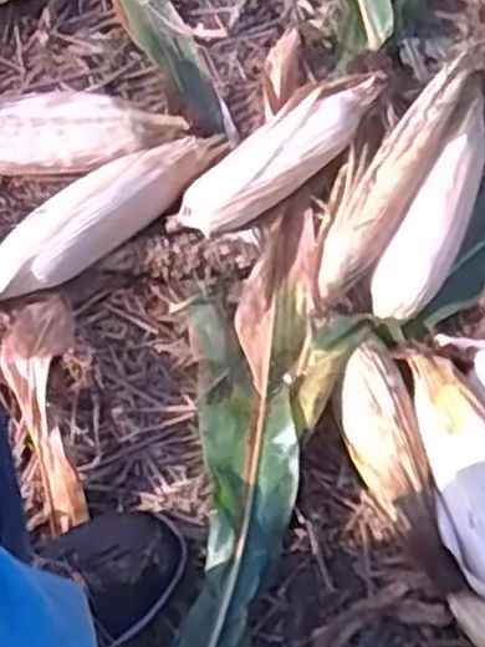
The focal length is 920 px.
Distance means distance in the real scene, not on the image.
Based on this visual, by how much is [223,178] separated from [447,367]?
288 mm

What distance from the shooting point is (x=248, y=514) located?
31.29 inches

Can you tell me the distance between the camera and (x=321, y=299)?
88.8 cm

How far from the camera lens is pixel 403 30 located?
1.02 m

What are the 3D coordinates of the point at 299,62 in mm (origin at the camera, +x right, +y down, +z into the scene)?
(61, -286, 1019)

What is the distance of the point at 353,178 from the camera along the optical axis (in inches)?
36.61

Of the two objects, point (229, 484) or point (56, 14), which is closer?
point (229, 484)

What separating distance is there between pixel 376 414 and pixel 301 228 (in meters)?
0.21

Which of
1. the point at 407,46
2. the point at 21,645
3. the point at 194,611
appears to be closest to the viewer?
the point at 21,645

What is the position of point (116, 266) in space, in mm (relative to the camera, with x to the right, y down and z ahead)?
(-128, -57, 918)

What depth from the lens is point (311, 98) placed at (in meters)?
0.94

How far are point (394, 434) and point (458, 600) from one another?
14.4cm

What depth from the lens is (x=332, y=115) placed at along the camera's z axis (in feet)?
3.05

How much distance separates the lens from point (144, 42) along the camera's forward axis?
3.445ft

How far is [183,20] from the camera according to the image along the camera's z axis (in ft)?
3.49

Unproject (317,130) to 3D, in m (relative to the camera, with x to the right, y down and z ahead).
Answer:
(0.073, -0.193, 0.926)

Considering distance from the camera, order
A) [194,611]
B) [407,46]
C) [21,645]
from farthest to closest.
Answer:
[407,46], [194,611], [21,645]

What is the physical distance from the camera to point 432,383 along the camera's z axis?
835 millimetres

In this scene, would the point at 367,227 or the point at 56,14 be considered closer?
the point at 367,227

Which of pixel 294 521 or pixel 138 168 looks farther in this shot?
pixel 138 168

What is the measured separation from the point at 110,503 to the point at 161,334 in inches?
7.14

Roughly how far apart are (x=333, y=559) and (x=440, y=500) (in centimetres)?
10.6

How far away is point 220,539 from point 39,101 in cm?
50.9
